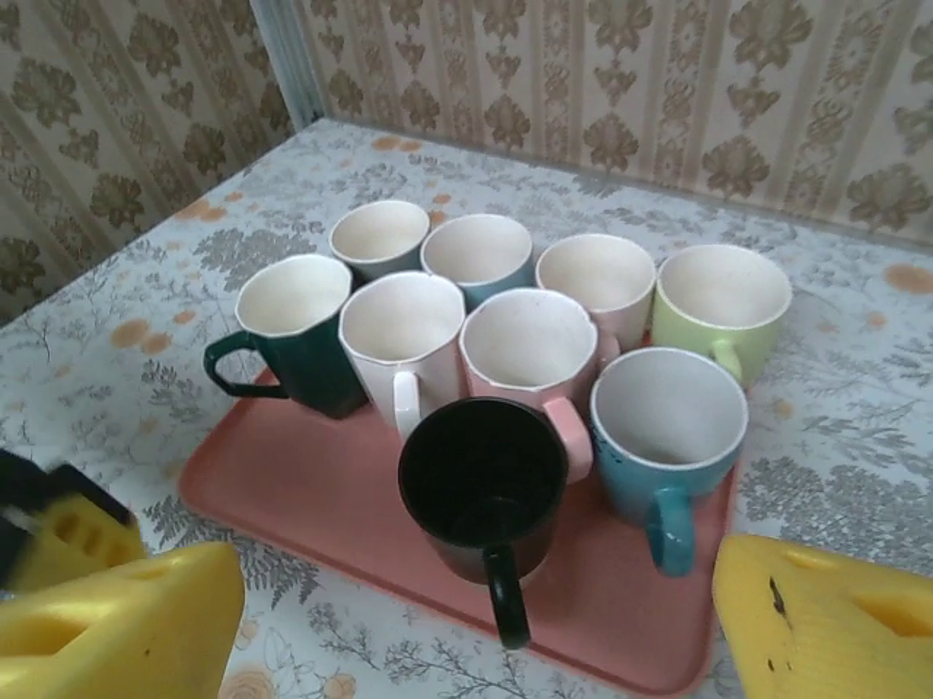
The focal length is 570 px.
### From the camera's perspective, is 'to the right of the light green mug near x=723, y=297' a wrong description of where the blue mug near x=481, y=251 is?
Yes.

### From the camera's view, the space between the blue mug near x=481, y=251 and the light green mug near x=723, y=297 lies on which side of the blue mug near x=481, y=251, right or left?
Right.

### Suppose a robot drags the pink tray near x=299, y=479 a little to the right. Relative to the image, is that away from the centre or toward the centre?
Toward the centre.

